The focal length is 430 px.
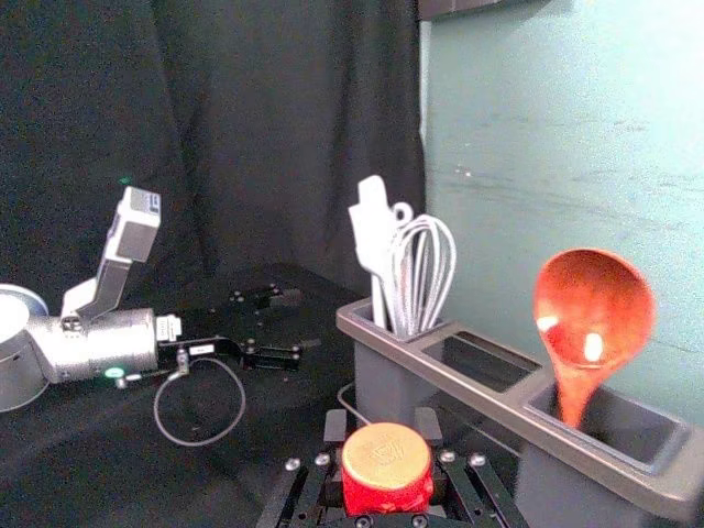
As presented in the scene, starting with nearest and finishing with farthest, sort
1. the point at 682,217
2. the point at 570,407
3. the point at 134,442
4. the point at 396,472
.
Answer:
the point at 396,472
the point at 570,407
the point at 134,442
the point at 682,217

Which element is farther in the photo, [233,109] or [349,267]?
[349,267]

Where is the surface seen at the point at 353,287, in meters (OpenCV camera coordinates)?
(0.005, 0.053, 1.024)

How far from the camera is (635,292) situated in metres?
0.222

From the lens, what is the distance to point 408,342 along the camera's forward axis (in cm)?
30.1

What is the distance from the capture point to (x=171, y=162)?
0.751 metres

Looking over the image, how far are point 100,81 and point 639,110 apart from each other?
81.2 cm

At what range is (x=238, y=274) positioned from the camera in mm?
871

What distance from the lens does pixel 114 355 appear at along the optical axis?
1.207 feet

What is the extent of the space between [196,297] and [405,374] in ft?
1.864

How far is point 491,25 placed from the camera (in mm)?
763

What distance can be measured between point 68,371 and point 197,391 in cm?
16.6

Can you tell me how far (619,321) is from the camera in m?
0.233

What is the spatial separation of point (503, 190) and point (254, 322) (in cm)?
59.5

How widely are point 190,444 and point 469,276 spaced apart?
0.696 meters

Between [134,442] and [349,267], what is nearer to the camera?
[134,442]

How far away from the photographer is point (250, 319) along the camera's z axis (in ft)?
1.432

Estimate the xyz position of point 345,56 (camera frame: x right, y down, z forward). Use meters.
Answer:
(-0.011, -0.407, 0.842)

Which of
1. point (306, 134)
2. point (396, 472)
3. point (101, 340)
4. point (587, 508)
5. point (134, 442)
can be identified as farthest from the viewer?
point (306, 134)

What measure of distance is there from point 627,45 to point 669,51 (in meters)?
0.054

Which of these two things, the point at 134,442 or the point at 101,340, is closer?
the point at 101,340

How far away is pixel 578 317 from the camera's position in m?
0.247

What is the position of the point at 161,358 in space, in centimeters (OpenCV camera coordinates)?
(-17.5, 8.6, 39.6)
